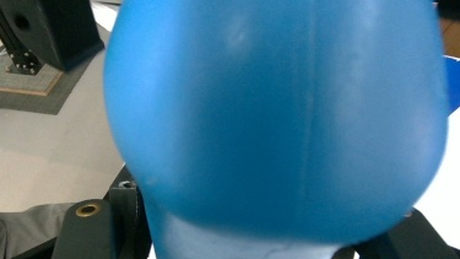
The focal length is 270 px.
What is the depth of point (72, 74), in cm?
149.0
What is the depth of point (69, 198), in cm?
103.8
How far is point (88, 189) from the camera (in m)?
1.059
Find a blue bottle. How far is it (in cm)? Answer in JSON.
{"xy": [275, 115], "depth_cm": 4.5}
